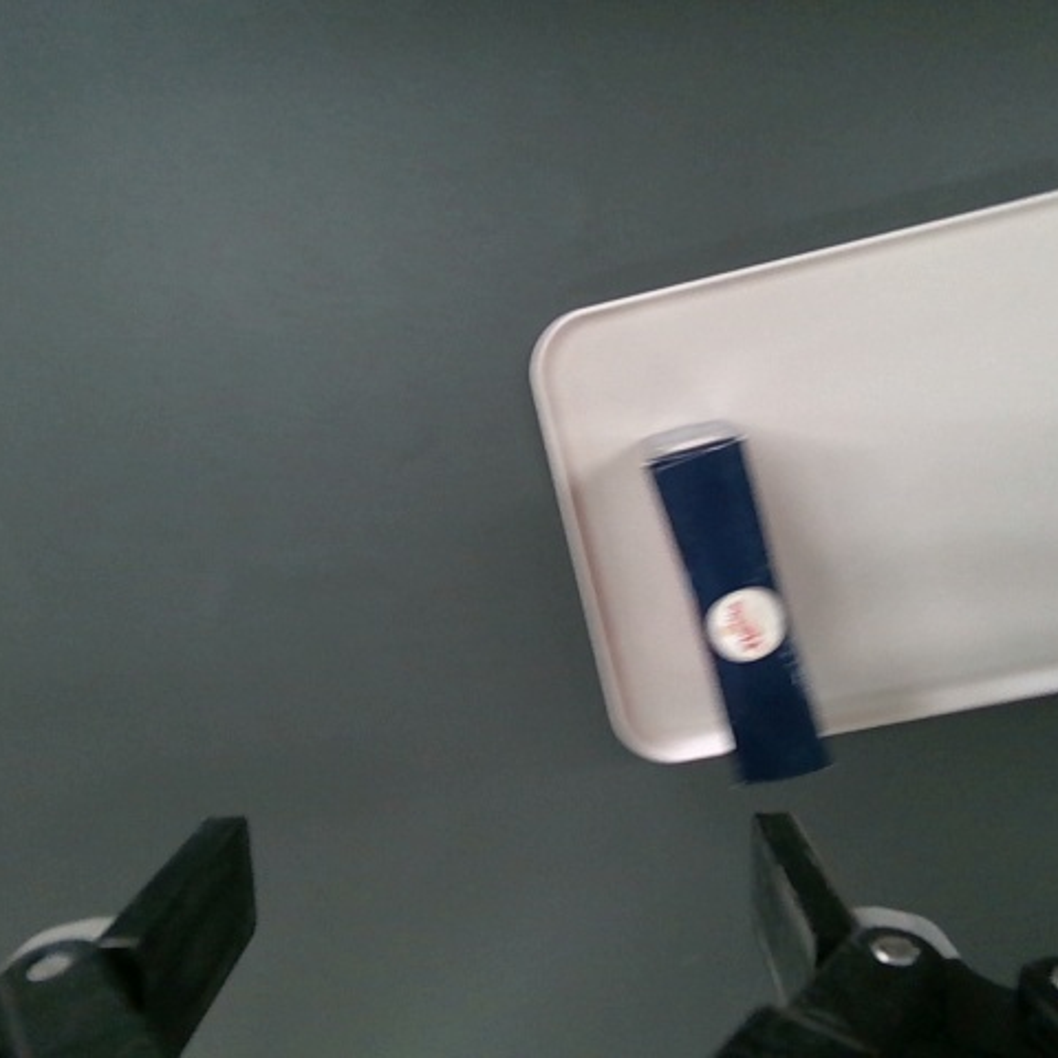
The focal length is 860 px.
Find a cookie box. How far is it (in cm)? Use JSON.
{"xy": [735, 602], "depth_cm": 38.3}
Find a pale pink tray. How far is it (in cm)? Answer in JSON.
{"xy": [992, 422], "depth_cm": 43.6}
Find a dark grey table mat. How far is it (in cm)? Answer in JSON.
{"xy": [177, 441], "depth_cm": 46.0}
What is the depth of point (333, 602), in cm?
47.7
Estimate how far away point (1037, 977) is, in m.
0.10
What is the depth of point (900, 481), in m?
0.44
